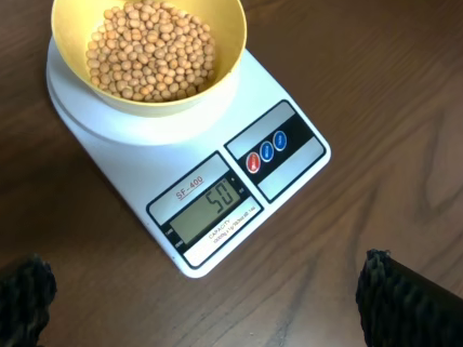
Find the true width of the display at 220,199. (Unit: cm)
1.9
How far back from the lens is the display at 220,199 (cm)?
25.4
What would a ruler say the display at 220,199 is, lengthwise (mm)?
51
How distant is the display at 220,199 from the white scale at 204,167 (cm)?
2.6
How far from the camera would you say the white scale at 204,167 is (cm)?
25.7
